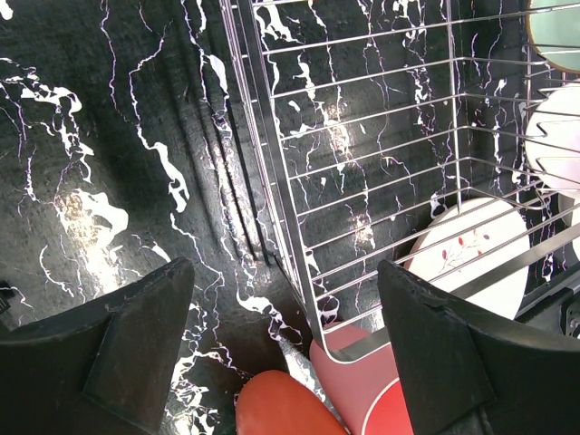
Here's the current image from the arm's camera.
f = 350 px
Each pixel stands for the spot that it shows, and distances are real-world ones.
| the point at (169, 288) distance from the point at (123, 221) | 15.4 cm. |
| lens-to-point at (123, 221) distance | 24.9 cm. |
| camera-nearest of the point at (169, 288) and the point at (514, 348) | The point at (514, 348). |
